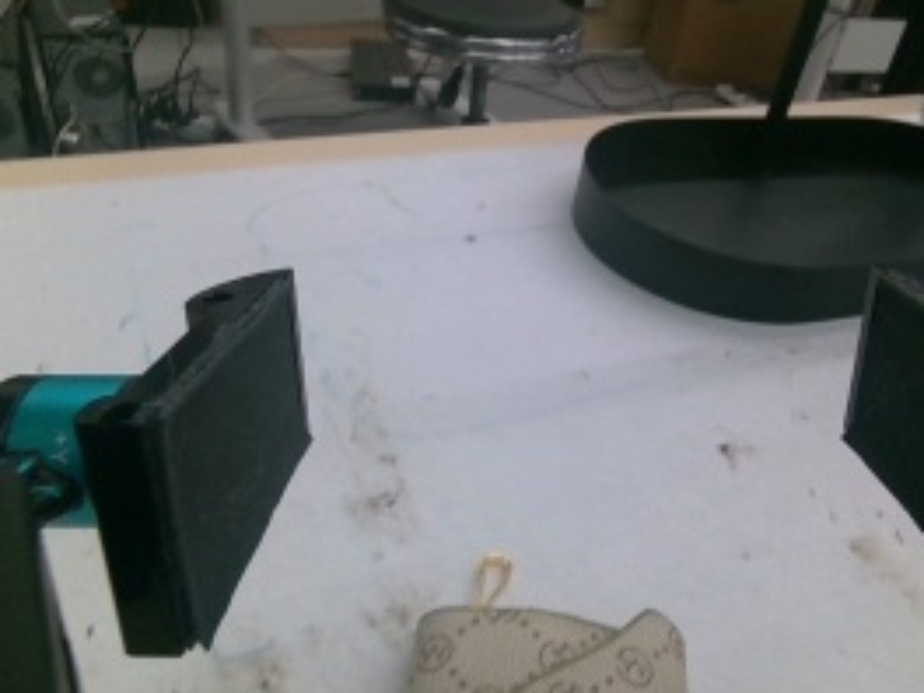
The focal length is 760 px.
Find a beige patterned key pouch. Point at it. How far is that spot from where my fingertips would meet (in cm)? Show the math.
Where the fingertips would meet: at (576, 358), depth ≈ 11.4 cm
Beige patterned key pouch: at (519, 666), depth ≈ 16.4 cm
Ahead = object depth - fingertip depth = 16.4 - 11.4 = 5.0 cm
Right of the fingertips ≈ -0.8 cm
Down from the fingertips ≈ 7.0 cm
Distance = √(ahead² + right² + down²) = √(5.0² + (-0.8)² + 7.0²) = 8.6 cm
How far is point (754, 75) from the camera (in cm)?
276.6
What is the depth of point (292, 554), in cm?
20.9
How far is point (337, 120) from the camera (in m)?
2.04
